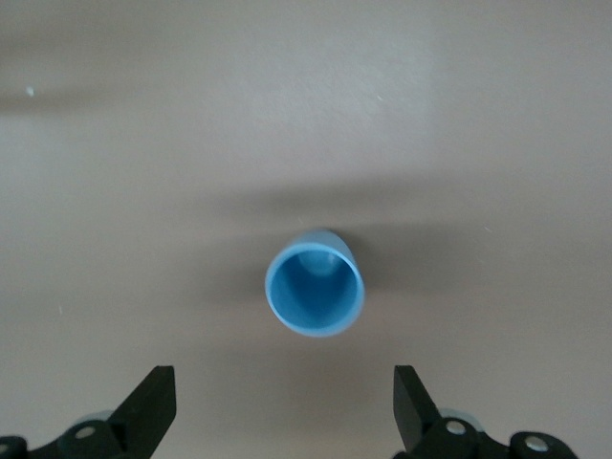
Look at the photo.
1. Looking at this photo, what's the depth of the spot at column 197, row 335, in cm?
The depth is 44.2 cm.
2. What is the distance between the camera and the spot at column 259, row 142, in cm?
I'd say 37.6 cm.
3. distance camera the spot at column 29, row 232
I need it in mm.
It's about 421 mm away.
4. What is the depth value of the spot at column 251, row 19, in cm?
Roughly 34.4 cm from the viewpoint.
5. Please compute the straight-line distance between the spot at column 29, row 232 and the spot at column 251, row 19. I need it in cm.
Close to 34.1 cm.
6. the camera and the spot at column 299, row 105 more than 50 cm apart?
no
